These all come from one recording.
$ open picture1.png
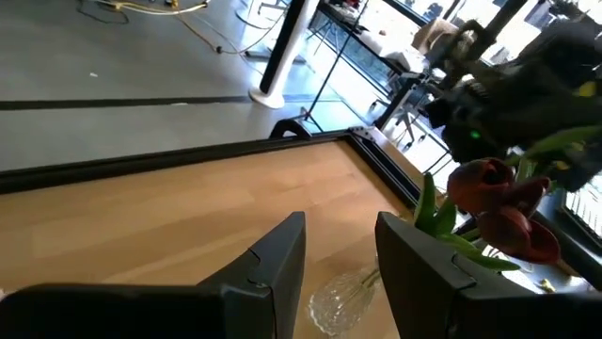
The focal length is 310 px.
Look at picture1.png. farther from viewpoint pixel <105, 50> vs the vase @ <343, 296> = pixel <105, 50>
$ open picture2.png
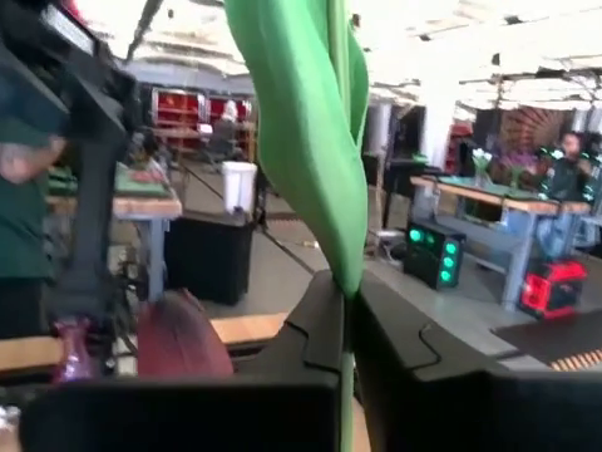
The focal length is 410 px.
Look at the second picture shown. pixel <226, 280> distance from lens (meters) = 2.68
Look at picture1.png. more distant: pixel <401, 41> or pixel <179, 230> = pixel <401, 41>
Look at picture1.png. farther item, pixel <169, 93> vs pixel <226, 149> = pixel <169, 93>
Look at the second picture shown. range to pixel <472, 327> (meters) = 2.75
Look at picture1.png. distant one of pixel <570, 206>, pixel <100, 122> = pixel <100, 122>
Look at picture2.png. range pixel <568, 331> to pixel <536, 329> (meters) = 0.23
